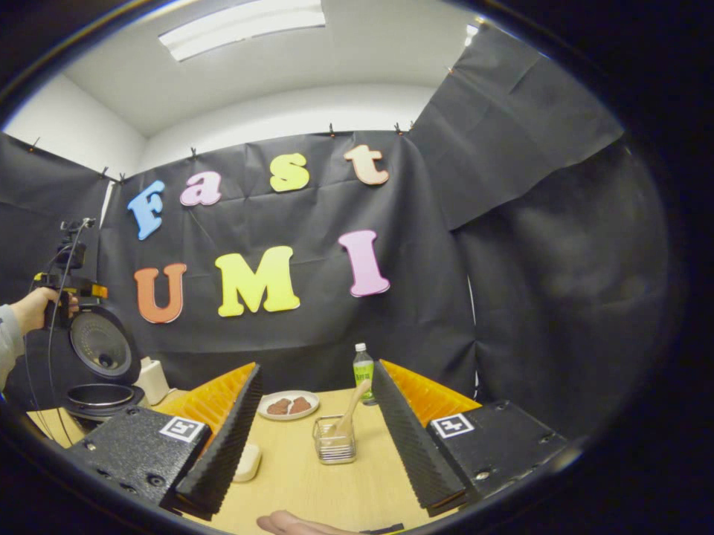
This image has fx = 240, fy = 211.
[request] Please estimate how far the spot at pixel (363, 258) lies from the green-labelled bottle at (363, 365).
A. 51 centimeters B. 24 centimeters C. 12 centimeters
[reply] A
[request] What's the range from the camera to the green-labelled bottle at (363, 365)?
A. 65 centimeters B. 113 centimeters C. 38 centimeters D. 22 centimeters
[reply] A
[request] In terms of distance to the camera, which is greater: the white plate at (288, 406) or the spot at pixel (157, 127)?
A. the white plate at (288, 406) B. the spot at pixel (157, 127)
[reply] B
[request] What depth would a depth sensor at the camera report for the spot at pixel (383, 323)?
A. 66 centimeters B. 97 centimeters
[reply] B
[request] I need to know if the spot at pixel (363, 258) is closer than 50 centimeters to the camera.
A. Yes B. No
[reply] B
